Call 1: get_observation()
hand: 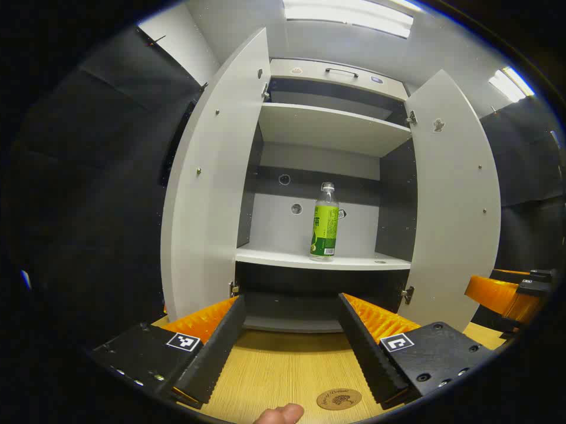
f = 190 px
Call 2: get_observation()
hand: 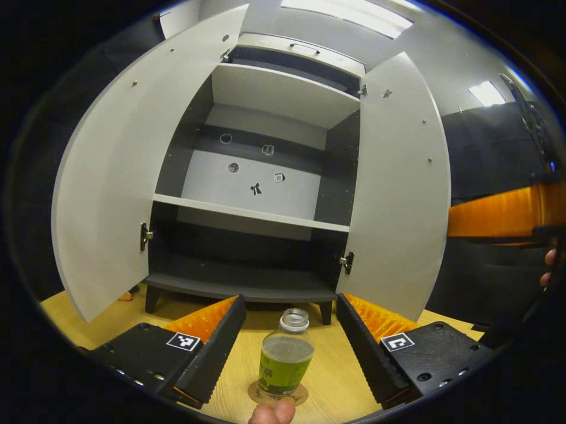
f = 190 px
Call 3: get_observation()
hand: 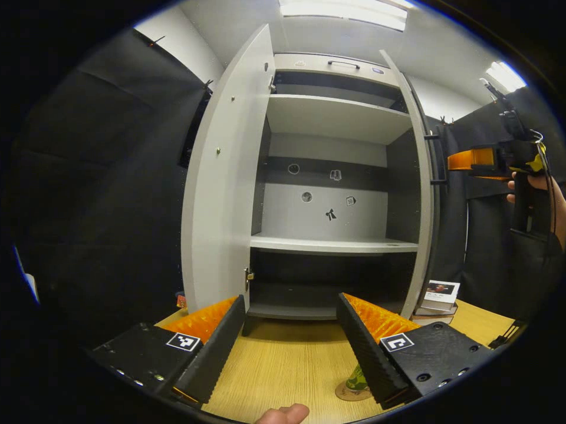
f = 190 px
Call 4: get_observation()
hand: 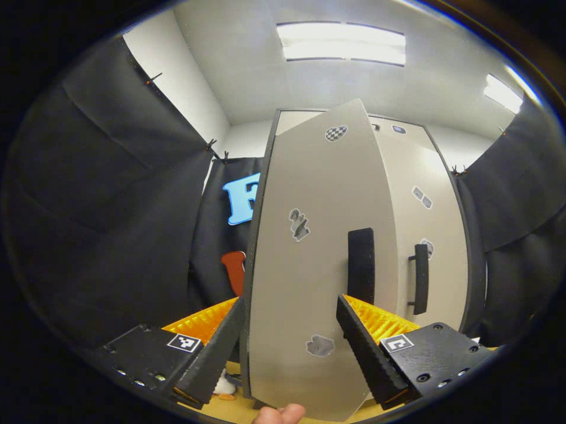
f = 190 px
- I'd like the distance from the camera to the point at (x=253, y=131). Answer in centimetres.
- I'd say 196.6 cm.
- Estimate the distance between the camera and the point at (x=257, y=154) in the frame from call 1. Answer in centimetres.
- 60.1 cm, roughly.
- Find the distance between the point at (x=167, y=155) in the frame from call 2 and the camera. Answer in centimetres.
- The point at (x=167, y=155) in the frame from call 2 sits about 33.5 cm away.
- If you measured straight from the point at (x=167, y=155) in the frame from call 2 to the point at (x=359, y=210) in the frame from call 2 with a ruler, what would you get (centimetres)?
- Best guess: 45.9 cm.
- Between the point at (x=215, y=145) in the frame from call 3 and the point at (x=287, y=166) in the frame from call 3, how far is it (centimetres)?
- Roughly 50.4 cm in a straight line.
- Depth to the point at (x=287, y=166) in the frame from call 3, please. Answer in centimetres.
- It's roughly 67.8 cm from the lens.
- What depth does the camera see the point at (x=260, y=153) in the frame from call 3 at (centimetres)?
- About 50.0 cm.
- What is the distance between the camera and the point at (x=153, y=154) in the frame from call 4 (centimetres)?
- 62.5 cm, roughly.
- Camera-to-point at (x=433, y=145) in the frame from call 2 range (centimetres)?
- It's 22.8 cm away.
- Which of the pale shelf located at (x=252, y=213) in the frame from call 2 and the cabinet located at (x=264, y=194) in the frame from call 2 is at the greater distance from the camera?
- My answer is the cabinet.
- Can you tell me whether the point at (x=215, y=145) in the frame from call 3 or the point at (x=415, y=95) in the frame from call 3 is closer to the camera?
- I'd say the point at (x=215, y=145) in the frame from call 3.
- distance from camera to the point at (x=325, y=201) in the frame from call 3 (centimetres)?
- Around 67.0 cm.
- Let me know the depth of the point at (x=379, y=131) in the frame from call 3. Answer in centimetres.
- That's 55.4 cm.
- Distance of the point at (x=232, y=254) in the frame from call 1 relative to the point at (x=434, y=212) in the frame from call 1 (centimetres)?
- Around 47.4 cm, point to point.
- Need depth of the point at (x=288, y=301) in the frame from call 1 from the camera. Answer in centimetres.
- Roughly 55.1 cm.
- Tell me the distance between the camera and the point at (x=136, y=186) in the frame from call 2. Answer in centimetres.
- It's roughly 23.1 cm from the lens.
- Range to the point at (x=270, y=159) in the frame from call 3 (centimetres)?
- The depth is 68.2 cm.
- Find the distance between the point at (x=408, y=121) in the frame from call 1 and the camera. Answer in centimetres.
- That's 43.2 cm.
